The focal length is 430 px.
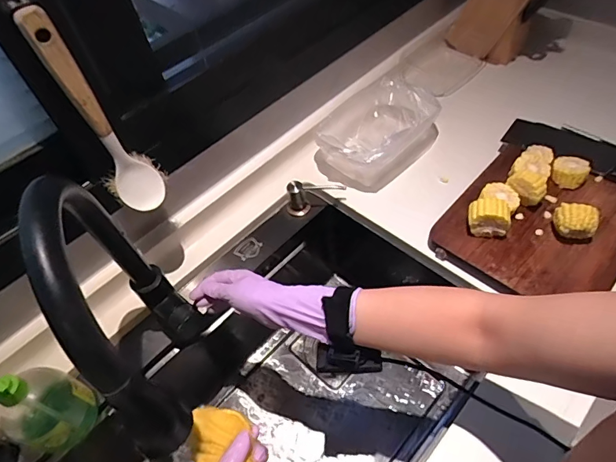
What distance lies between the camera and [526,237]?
2.096 feet

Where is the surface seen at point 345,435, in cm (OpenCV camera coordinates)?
(6.6, 36.2, 75.7)

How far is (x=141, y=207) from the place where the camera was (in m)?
0.562

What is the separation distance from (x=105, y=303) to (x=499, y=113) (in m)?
1.030

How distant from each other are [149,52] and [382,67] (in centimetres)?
52.0

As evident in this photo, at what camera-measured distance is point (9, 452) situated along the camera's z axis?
55.5cm

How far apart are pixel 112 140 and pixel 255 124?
32.7cm

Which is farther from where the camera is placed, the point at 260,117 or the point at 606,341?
the point at 260,117

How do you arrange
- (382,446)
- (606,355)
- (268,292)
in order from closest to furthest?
(606,355) → (268,292) → (382,446)

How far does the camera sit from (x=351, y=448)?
0.749 metres

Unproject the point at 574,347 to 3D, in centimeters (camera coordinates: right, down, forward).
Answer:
(18.6, 8.1, 29.6)

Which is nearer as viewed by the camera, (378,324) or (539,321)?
(539,321)

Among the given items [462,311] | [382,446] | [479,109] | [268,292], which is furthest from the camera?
[479,109]

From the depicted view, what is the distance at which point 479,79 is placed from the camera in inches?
39.95

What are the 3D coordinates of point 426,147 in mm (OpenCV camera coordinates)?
(234, -164, 838)

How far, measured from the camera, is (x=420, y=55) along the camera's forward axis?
97.2 cm

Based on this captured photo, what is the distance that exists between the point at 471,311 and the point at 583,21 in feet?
3.005

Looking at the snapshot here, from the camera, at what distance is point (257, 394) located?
2.610 ft

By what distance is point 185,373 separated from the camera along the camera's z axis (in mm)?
782

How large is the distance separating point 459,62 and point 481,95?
0.442 feet

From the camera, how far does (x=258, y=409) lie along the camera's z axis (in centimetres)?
77.8

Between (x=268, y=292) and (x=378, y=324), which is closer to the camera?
(x=378, y=324)

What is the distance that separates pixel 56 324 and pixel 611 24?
47.10 inches
